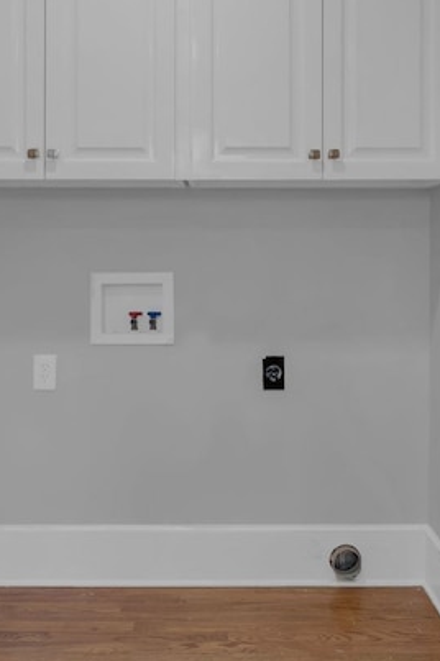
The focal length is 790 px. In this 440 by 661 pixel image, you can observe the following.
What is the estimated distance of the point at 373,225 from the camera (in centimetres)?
253

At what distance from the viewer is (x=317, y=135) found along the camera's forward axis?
2.20 m

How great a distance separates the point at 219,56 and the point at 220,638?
163cm

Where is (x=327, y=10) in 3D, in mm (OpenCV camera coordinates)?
(306, -915, 2152)

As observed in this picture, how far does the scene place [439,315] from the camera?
2457 millimetres

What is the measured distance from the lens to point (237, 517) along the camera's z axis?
8.62 ft

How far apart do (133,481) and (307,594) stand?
0.65 meters

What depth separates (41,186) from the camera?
8.03 ft

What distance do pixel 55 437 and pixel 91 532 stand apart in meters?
0.33

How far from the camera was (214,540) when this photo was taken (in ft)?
8.57

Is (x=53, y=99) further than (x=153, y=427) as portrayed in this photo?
No

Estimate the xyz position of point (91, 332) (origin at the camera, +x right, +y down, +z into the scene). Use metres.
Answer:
(-0.42, 0.00, 2.56)

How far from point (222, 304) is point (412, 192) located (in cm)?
72

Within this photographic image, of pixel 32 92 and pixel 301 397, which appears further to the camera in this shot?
pixel 301 397

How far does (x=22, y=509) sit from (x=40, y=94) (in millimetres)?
1330

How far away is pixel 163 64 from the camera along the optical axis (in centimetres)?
217

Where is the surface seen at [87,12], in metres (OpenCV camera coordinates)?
(-0.37, -0.91, 2.15)

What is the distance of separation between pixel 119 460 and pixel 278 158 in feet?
3.64

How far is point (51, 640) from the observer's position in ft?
7.49

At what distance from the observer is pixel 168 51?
2165mm
